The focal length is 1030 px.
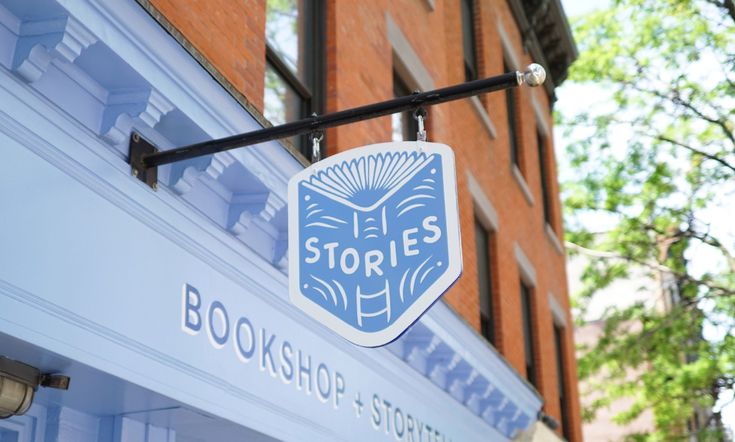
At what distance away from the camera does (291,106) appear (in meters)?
8.85

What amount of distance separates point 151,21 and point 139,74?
0.94 ft

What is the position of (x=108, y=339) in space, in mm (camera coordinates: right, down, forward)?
(-1339, 612, 5309)

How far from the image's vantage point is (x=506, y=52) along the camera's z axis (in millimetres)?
17125

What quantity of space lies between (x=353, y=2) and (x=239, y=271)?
4006 mm

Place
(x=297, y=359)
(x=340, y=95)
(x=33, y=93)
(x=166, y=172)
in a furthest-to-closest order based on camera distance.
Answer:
1. (x=340, y=95)
2. (x=297, y=359)
3. (x=166, y=172)
4. (x=33, y=93)

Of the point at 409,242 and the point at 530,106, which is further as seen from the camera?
the point at 530,106

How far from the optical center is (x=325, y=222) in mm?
5301

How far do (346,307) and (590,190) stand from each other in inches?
739

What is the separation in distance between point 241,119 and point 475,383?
630cm

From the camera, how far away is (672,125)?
20859mm

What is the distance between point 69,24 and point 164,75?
0.77m

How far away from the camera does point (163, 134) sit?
611 cm

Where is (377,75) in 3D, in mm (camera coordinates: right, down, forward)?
(99, -1446, 10211)

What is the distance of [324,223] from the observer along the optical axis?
5.30 meters

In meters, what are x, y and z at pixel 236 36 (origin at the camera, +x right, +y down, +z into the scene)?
(-0.93, -1.31, 7.30)

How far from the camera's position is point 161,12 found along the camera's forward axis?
635 cm

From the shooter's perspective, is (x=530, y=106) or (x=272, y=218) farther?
(x=530, y=106)

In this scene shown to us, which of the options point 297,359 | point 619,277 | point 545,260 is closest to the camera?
point 297,359

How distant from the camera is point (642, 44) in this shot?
2066 centimetres

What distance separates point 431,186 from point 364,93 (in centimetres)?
480

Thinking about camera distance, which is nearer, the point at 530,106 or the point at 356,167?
the point at 356,167

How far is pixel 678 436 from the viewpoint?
20.8 metres
